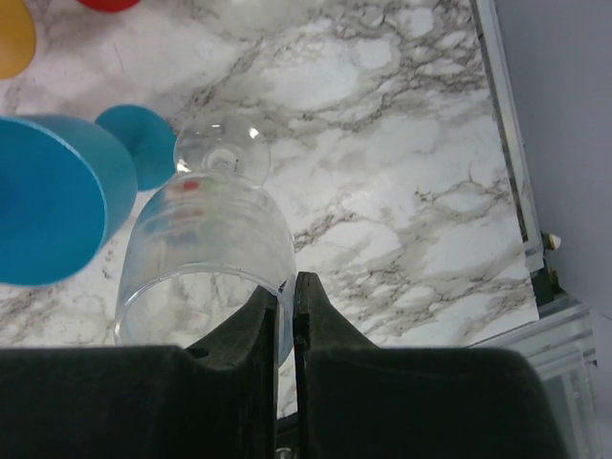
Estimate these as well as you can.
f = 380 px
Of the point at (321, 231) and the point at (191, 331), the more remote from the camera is the point at (321, 231).
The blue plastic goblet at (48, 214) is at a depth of 22.8 cm.
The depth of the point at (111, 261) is 36.1 cm.
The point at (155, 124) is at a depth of 31.7 cm.
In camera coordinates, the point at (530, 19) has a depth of 30.0 cm.
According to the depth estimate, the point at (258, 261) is 12.3 cm from the camera.
